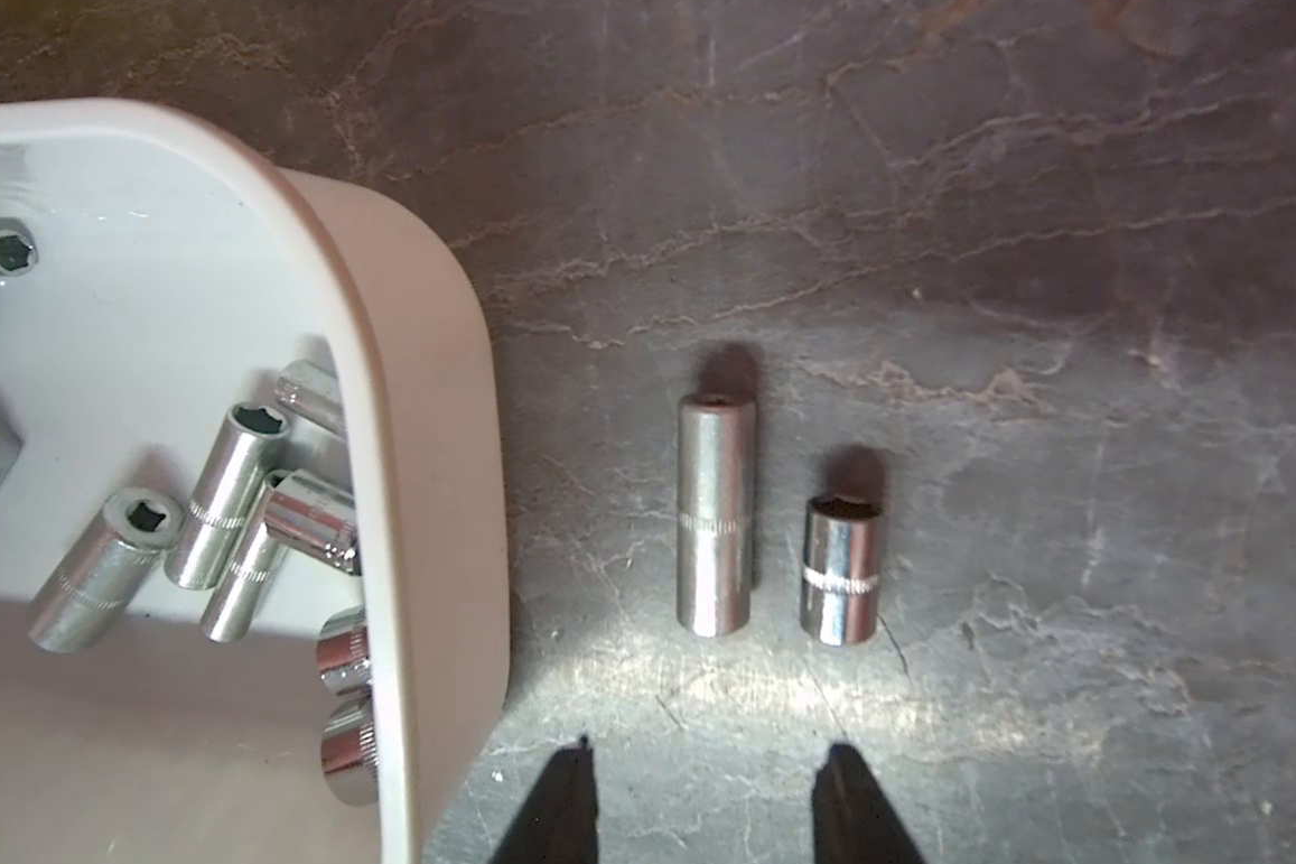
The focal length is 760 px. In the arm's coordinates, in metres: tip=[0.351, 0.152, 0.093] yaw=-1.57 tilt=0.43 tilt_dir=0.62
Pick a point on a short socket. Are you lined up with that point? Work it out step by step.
Short socket: at (98, 577)
Where the gripper would land: (790, 561)
Error right in the image ≈ -0.181 m
Error up in the image ≈ -0.014 m
Image right, in the arm's axes = (cos(yaw), sin(yaw)) = (cos(-1.57), sin(-1.57)) = (0.001, -1.000)
Image up, in the arm's axes = (-sin(yaw), cos(yaw)) = (1.000, 0.001)
Move = error right * image right + error up * image up = -0.181 * (0.001, -1.000) + (-0.014) * (1.000, 0.001) = (-0.014, 0.181) m
Goal = tip + move = (0.351, 0.152) + (-0.014, 0.181) = (0.337, 0.333) m
Distance to move = sqrt((-0.014)^2 + 0.181^2) = 0.182 m
Lined up (within 0.02 m)? 0.182 >= 0.02, so no
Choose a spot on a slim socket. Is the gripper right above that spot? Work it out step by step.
Slim socket: at (718, 418)
Where the gripper would land: (790, 561)
Error right in the image ≈ -0.013 m
Error up in the image ≈ 0.034 m
Image right, in the arm's axes = (cos(yaw), sin(yaw)) = (cos(-1.57), sin(-1.57)) = (0.001, -1.000)
Image up, in the arm's axes = (-sin(yaw), cos(yaw)) = (1.000, 0.001)
Move = error right * image right + error up * image up = -0.013 * (0.001, -1.000) + 0.034 * (1.000, 0.001) = (0.034, 0.013) m
Goal = tip + move = (0.351, 0.152) + (0.034, 0.013) = (0.385, 0.165) m
Distance to move = sqrt(0.034^2 + 0.013^2) = 0.036 m
Lined up (within 0.02 m)? 0.036 >= 0.02, so no
